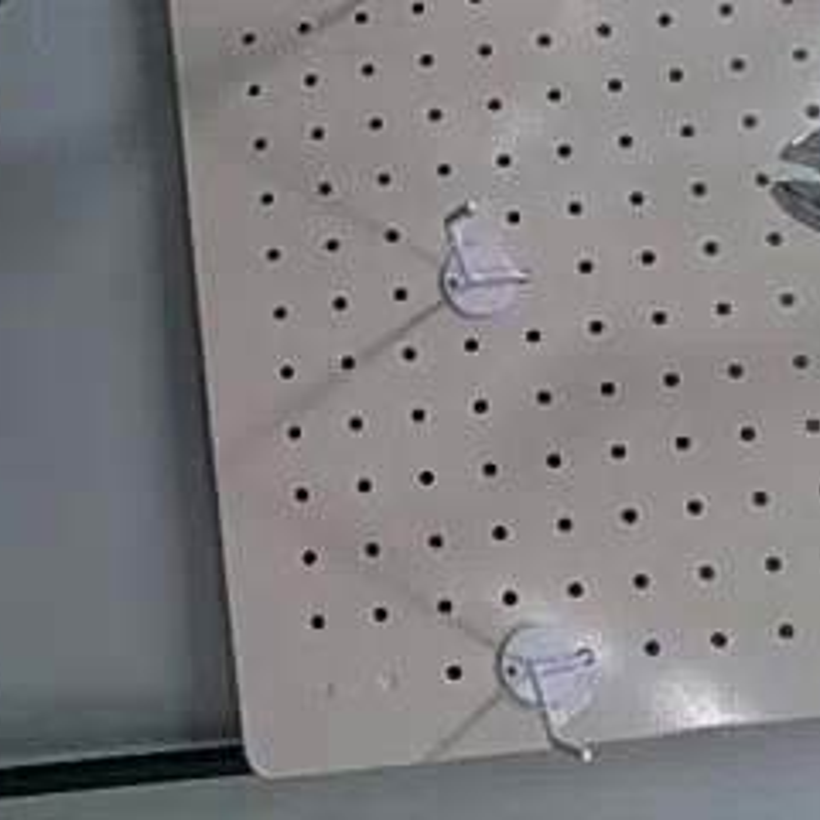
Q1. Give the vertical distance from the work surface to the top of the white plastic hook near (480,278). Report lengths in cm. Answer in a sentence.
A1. Measured up from the work surface, the highest point of the white plastic hook near (480,278) is at 8.8 centimeters.

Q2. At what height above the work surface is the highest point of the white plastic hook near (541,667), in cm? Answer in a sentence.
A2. Measured up from the work surface, the highest point of the white plastic hook near (541,667) is at 3.4 centimeters.

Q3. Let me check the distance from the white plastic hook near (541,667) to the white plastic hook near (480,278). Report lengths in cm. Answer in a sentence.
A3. The straight-line distance between the white plastic hook near (541,667) and the white plastic hook near (480,278) is 17.7 centimeters.

